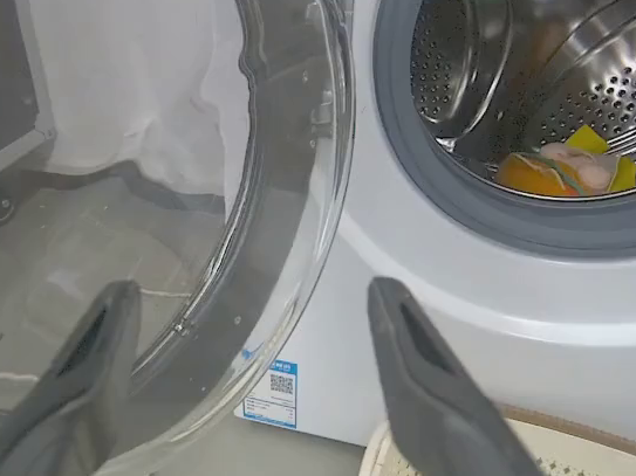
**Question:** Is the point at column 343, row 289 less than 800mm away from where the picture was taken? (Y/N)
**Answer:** Y

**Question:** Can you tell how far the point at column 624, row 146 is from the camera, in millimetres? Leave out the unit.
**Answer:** 741

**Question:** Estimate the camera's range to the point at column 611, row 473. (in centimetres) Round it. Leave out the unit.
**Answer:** 56

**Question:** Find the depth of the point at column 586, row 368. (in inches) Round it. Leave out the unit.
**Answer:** 21

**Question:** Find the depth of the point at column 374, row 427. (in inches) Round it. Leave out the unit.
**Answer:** 26

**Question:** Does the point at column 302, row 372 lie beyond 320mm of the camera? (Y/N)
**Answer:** Y

